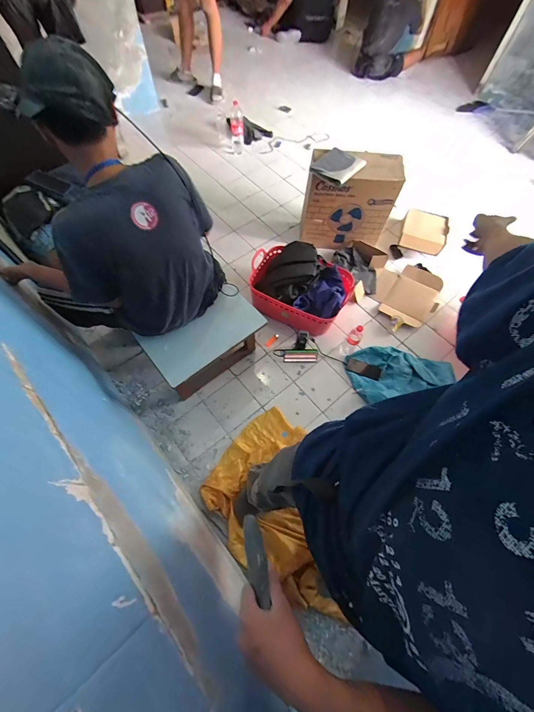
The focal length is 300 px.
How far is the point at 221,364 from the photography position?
1469 millimetres

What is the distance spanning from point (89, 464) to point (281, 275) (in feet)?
3.975

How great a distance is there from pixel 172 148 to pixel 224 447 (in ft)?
7.362

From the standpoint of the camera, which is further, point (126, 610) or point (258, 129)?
point (258, 129)

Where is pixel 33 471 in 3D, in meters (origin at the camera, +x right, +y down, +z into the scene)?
(-0.310, 0.153, 0.396)

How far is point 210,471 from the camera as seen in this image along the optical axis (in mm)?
1257

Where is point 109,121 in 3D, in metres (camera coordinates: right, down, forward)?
(-0.375, -0.559, 0.712)

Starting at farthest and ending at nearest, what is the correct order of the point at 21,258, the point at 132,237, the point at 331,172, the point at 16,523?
the point at 331,172 → the point at 21,258 → the point at 132,237 → the point at 16,523

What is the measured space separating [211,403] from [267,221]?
4.137ft

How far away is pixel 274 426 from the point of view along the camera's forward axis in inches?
53.91

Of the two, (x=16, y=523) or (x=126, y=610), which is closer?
(x=16, y=523)

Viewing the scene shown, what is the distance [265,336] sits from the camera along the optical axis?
1.551 meters

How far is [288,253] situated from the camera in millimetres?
1535

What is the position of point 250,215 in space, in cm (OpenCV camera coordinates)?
(-10.8, -93.6, 198.3)

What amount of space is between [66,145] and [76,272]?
1.002 ft

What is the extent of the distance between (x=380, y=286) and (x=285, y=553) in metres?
1.439

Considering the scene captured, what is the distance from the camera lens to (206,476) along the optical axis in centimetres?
124.1

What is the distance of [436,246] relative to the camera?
1.829 m

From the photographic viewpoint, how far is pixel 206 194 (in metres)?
2.020

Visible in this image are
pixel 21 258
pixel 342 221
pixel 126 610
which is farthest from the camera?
pixel 342 221

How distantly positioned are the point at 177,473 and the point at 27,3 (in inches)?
90.66

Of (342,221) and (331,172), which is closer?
(331,172)

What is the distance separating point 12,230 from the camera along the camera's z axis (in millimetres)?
1279
